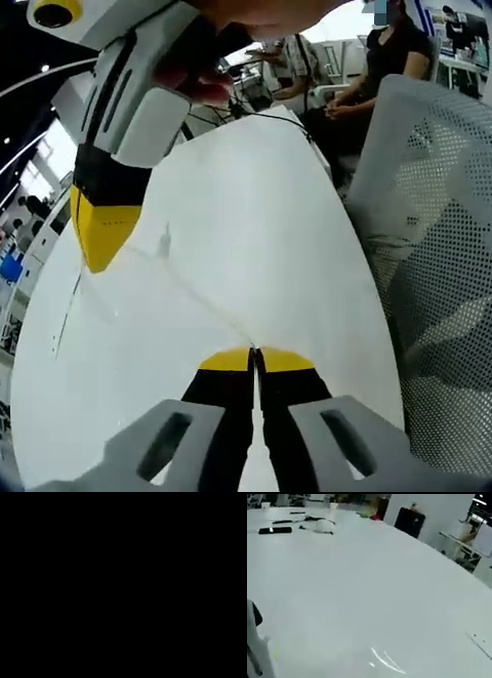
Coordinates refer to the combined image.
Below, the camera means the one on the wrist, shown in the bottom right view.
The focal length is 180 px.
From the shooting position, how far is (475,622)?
52.0cm

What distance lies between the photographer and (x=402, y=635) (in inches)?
15.16

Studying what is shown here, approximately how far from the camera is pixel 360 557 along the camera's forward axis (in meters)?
0.692

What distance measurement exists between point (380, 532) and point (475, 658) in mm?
926

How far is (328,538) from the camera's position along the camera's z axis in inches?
31.43

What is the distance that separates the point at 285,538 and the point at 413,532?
192.7cm

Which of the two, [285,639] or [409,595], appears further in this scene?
[409,595]

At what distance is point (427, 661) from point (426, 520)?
7.601ft

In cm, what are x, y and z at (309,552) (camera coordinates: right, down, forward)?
(-21.4, -12.5, 62.8)

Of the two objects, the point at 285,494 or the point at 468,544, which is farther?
the point at 285,494

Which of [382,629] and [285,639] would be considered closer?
[285,639]

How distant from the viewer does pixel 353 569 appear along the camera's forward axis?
1.951 feet

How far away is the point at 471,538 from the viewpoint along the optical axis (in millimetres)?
2194

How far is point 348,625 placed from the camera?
1.224 feet

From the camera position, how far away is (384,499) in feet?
9.294

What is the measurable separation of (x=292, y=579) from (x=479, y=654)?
0.528 meters

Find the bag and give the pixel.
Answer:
[382, 659]

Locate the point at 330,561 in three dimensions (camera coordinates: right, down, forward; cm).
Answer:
(-13.0, -8.3, 60.1)
